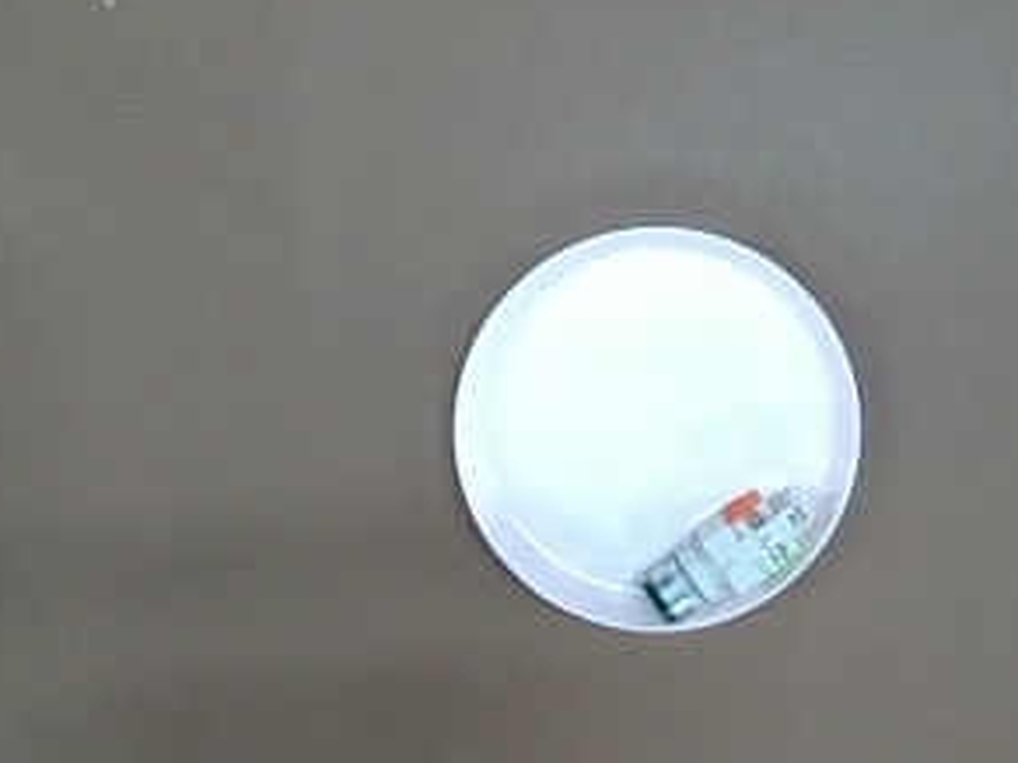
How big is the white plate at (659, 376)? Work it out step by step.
Physical size ≈ 18.4 cm
Opposite edges: (657, 229), (657, 631)
Apparent size = 631 − 229 = 402 px
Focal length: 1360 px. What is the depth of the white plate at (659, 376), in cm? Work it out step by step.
Depth = focal length × physical size ÷ apparent size = 1360 × 18.4 ÷ 402 = 62.2 cm
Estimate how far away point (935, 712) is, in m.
0.64
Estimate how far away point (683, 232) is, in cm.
61.6
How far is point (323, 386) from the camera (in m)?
0.64
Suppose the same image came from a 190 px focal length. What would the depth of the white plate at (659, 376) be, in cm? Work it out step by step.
Depth = focal length × physical size ÷ apparent size = 190 × 18.4 ÷ 402 = 8.7 cm
